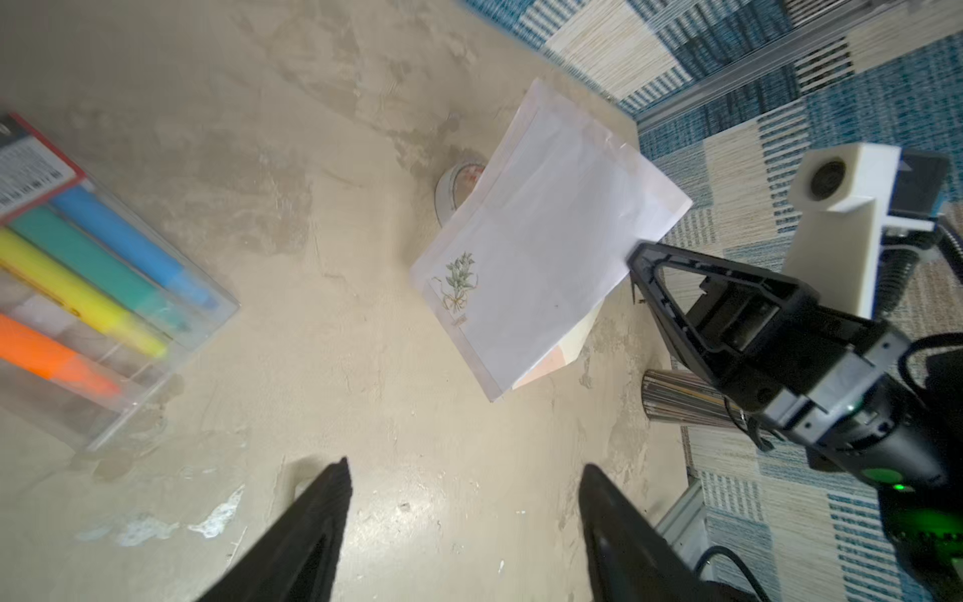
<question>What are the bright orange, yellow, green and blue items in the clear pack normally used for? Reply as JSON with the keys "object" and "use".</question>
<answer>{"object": "highlighters", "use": "marking or highlighting text on paper"}</answer>
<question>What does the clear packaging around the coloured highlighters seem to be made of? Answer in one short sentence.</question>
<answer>It seems to be made of transparent plastic.</answer>
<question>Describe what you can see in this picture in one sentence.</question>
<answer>A black robot arm with a white camera on it is gripping the edge of some white paper with a small plant picture, above a worn, stained tabletop that also holds a clear pack of colourful highlighters, with a blue and cream patterned rug below.</answer>
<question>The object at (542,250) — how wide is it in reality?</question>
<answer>11.0 centimeters</answer>
